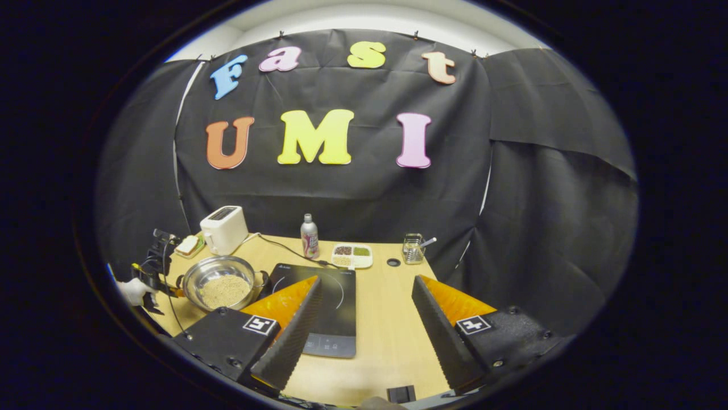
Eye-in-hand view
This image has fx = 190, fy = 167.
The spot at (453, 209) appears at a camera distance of 85.6 cm.
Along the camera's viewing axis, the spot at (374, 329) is 36.4 cm out.
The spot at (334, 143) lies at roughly 77.7 cm from the camera.
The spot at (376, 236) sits 92.4 cm from the camera.
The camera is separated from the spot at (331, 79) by 66.2 cm.
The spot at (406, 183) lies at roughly 82.9 cm from the camera.
